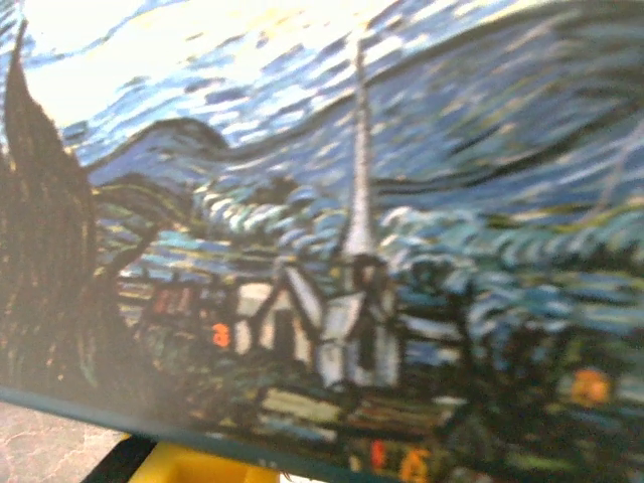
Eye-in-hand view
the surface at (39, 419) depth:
6.1 inches
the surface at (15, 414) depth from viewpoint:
6.3 inches
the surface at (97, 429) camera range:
5.7 inches
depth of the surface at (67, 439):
5.9 inches
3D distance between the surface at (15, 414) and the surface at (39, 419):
0.5 inches
